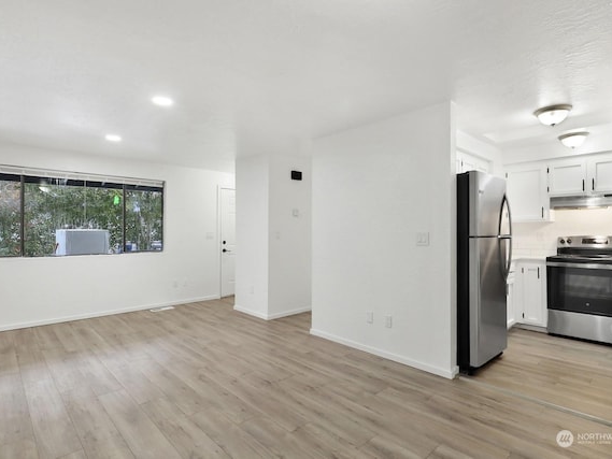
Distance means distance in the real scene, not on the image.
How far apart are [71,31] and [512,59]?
271cm

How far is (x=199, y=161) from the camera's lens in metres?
5.59

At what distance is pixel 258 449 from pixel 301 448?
0.84ft

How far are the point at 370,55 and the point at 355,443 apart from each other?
95.6 inches

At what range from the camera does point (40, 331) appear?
170 inches

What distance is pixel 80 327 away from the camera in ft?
14.8

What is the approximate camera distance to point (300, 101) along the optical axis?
119 inches

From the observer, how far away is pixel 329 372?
313cm

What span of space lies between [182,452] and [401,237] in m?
2.47

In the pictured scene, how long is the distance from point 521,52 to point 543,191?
300 cm

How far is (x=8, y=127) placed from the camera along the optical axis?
365 cm

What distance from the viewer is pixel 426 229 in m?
3.19

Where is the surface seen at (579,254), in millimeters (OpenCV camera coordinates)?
(3421, 309, 4412)

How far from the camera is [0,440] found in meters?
2.09

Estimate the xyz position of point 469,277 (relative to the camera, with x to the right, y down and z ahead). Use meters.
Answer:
(1.44, 0.43, 3.09)

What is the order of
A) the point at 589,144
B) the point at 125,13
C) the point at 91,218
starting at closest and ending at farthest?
the point at 125,13 < the point at 589,144 < the point at 91,218

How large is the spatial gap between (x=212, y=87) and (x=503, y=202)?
9.59ft

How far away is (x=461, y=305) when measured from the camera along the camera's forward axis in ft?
10.3

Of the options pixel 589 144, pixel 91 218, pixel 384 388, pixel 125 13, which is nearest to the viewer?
pixel 125 13

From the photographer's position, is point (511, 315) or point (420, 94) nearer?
point (420, 94)

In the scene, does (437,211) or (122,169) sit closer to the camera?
(437,211)

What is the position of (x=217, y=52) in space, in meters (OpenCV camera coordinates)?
(-0.56, -1.13, 2.17)

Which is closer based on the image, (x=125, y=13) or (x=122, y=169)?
(x=125, y=13)
